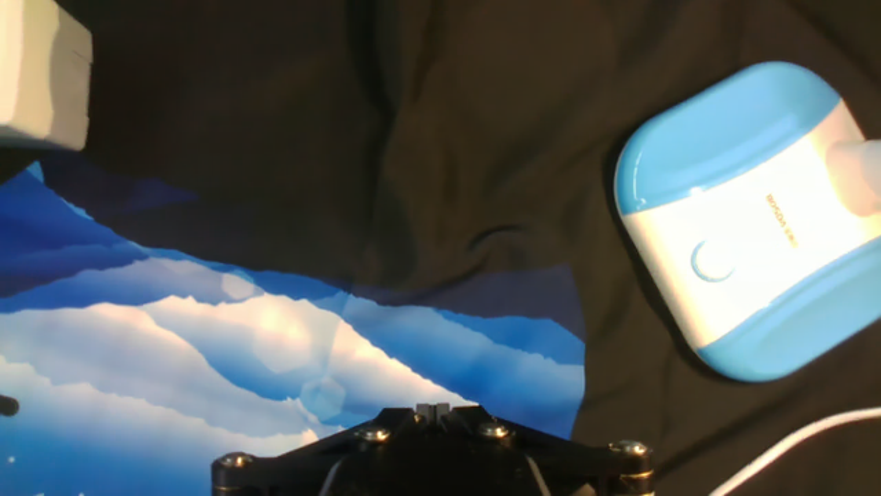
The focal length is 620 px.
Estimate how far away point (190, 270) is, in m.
0.35
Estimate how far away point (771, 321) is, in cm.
35.7
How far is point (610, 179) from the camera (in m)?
0.38
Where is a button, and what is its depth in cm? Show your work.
Position in the image: (710, 256)
Edges: (702, 242), (721, 280)
Span in the image = sqrt((721 - 702)^2 + (280 - 242)^2) = 42 px
Physical span: about 2.4 cm
Distance = focal length * physical span / span in the image = 620 * 2.4 / 42 = 35.4 cm
